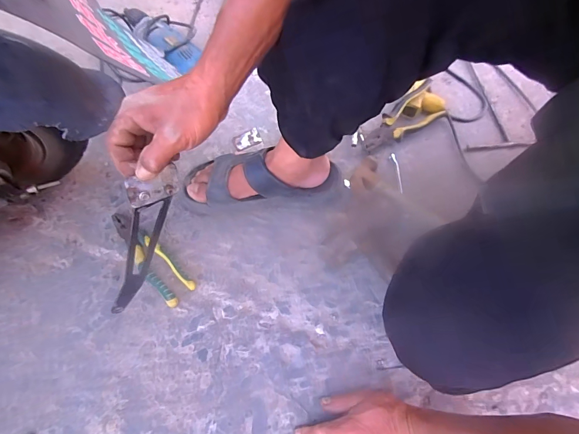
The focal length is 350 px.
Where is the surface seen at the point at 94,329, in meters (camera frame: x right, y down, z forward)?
(-0.304, 0.176, 0.552)

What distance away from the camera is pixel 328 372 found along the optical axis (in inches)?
21.15

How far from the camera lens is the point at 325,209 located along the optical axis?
0.62 metres

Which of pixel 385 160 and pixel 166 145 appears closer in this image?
pixel 166 145

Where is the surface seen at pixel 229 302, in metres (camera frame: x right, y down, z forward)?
(-0.098, 0.140, 0.579)

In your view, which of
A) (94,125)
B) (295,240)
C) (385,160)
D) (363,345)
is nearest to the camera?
(94,125)

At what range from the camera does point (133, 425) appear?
0.50m

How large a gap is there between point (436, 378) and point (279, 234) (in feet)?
1.09

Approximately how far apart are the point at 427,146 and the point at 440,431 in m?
0.50

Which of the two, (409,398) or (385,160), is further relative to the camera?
(385,160)

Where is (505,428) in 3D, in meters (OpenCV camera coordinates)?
(0.228, 0.223, 0.373)

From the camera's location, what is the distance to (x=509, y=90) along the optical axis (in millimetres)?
772

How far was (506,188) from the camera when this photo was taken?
14.93 inches

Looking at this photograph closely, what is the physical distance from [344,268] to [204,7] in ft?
2.42

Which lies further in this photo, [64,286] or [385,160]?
[385,160]

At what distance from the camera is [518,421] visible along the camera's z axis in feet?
1.23

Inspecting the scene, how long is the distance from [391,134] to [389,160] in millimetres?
55

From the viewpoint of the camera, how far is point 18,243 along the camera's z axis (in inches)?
23.89

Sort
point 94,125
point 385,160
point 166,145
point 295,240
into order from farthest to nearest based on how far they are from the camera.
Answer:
point 385,160 > point 295,240 > point 94,125 > point 166,145

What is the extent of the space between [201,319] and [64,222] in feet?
1.00

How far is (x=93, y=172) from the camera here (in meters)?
0.67

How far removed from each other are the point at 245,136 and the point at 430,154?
0.37 meters

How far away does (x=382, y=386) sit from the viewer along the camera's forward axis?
53.1 centimetres
